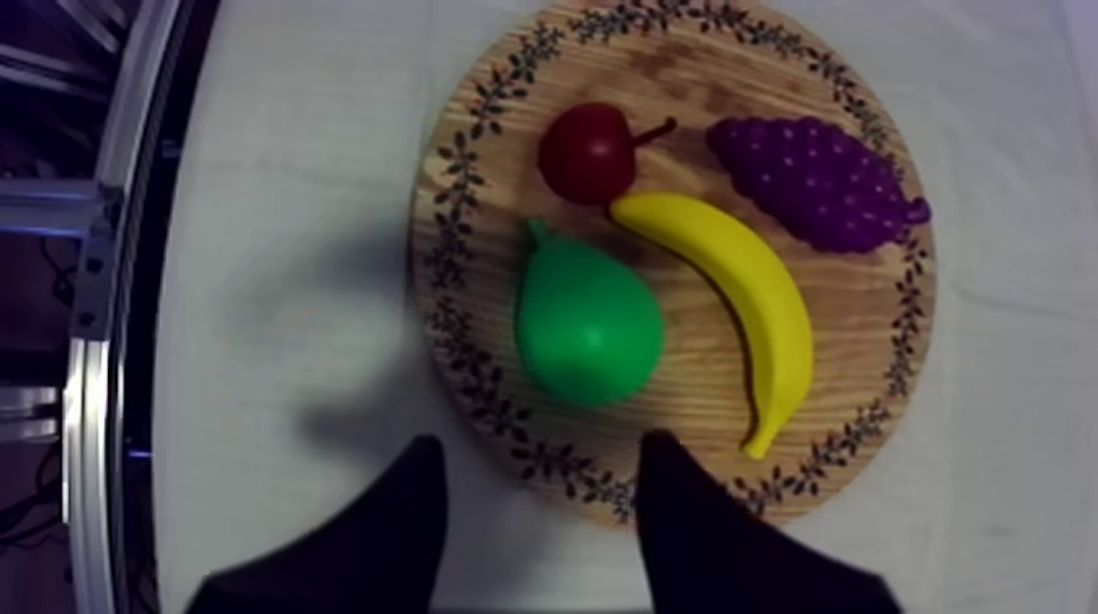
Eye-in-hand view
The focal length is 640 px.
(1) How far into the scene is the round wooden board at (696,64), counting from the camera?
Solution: 13 inches.
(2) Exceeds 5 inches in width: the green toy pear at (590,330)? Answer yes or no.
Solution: No.
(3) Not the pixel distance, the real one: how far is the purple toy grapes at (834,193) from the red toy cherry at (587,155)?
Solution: 5 inches.
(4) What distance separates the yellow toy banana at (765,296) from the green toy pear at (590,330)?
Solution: 4 inches.
